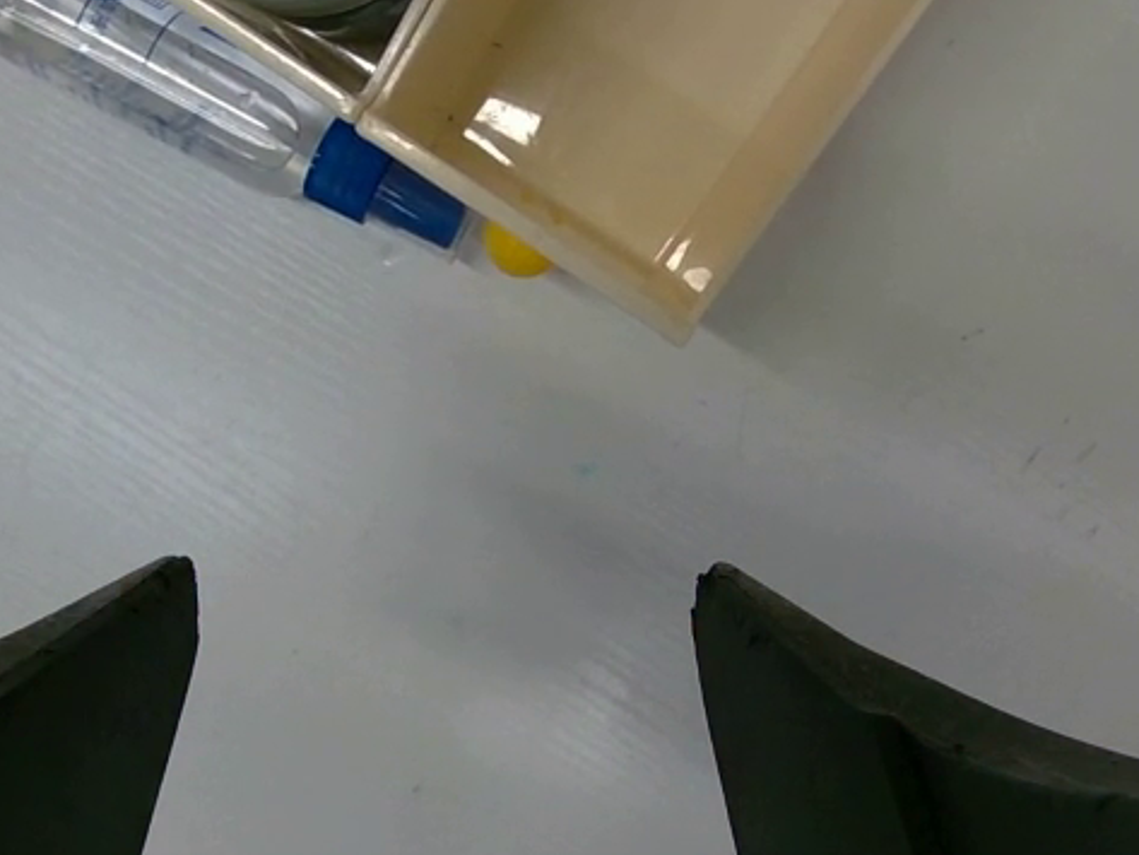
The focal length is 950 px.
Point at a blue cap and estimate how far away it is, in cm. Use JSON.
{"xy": [352, 179], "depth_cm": 22.2}
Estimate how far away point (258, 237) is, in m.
0.254
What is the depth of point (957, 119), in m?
0.231
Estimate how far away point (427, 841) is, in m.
0.306
